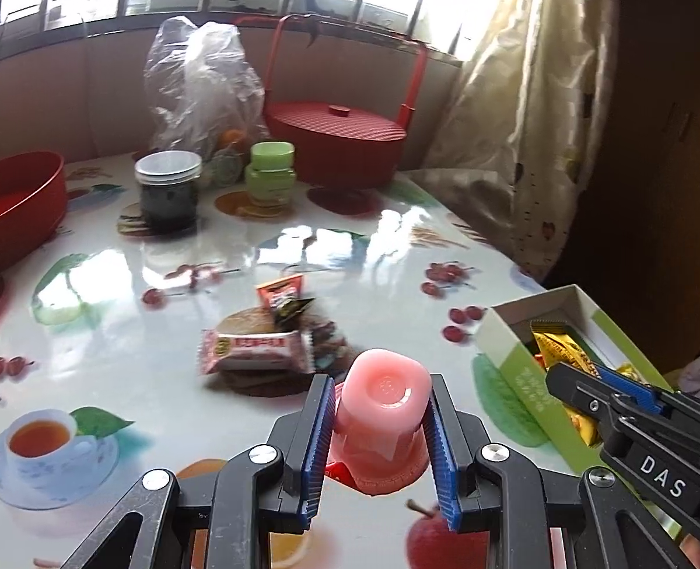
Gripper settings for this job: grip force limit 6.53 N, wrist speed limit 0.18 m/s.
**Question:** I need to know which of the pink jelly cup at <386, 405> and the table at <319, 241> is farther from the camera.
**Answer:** the table

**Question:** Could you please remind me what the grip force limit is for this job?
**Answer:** The grip force limit is 6.53 N.

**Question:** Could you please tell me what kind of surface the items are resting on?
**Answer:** A table with a glossy, food-patterned covering.

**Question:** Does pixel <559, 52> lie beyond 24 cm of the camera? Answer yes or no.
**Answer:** yes

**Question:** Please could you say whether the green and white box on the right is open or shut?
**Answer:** The box is open at the top.

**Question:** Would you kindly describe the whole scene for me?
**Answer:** A gripper holds a pink, translucent item above a shiny printed surface, with some wrapped snacks just beyond it. Two jars, a clear plastic bag and red containers are farther back, near a window. A green and white box with yellow packets is on the right, and a pale curtain hangs behind it.

